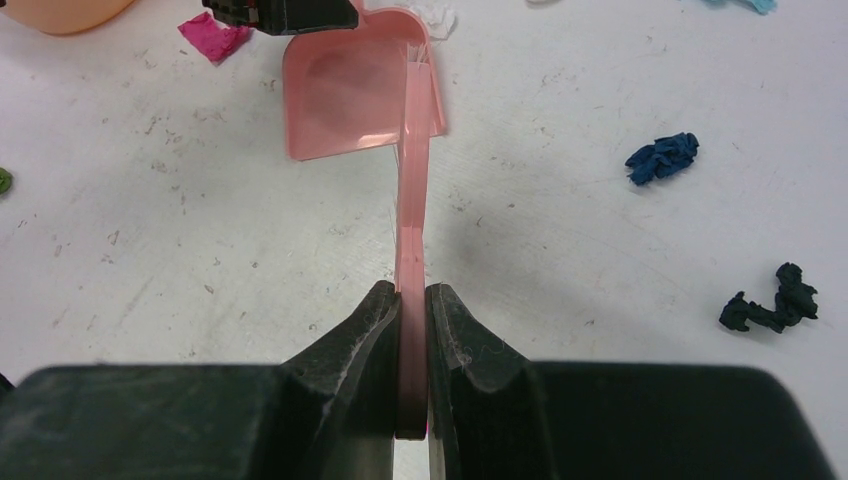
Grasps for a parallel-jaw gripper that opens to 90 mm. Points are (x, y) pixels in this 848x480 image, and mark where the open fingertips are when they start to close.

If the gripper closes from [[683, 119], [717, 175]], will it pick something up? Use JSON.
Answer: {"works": false, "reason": "slips"}

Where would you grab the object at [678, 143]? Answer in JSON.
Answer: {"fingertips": [[644, 136], [675, 189]]}

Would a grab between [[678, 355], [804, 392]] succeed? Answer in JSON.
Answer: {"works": false, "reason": "misses"}

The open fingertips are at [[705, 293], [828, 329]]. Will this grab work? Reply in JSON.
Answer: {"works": true}

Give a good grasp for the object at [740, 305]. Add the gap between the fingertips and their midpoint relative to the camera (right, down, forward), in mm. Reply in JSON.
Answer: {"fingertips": [[697, 277], [845, 340]], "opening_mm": 90, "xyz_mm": [232, 46, 287]}

